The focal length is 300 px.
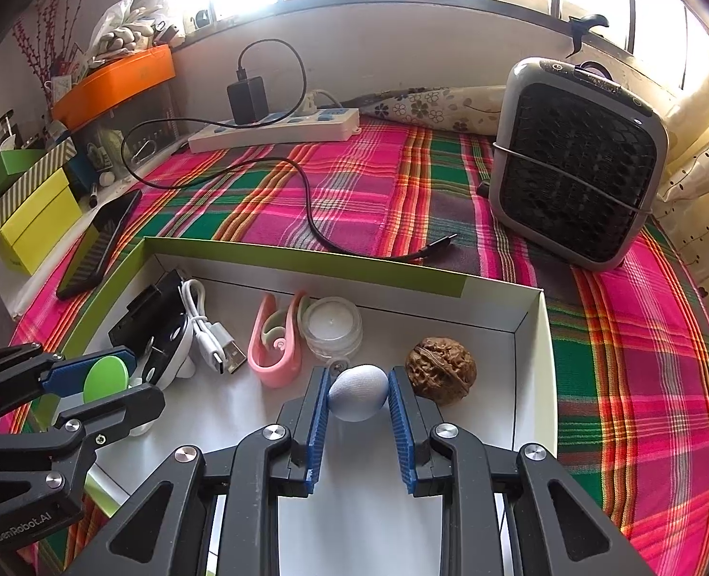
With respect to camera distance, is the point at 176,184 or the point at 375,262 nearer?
the point at 375,262

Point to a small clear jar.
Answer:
(332, 326)

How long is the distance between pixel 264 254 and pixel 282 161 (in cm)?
19.5

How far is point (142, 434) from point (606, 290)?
308 millimetres

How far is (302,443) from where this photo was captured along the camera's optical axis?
73 millimetres

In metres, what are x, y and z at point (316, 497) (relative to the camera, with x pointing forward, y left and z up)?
(0.096, 0.015, -0.084)

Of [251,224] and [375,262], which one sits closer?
[375,262]

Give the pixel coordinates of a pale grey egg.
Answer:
[359, 393]

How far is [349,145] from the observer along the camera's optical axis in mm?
316

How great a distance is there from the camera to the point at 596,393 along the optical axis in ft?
0.364

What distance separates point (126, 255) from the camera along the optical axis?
0.214 m

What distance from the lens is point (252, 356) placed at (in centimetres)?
12.1

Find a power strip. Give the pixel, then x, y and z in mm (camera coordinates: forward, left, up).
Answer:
(275, 129), at (328, 101, 203)

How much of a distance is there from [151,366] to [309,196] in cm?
17.4

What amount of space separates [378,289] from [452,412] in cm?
6.7

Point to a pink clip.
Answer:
(277,345)

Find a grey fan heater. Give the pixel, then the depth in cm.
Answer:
(576,163), 12.8 cm

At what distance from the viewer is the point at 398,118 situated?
362 mm

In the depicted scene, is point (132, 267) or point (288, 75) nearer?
point (132, 267)

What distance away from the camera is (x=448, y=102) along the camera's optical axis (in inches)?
12.25

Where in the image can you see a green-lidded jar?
(106,378)

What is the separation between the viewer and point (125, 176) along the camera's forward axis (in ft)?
1.248

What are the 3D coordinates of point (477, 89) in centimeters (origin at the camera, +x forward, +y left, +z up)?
(28.5, -15.3, 25.2)
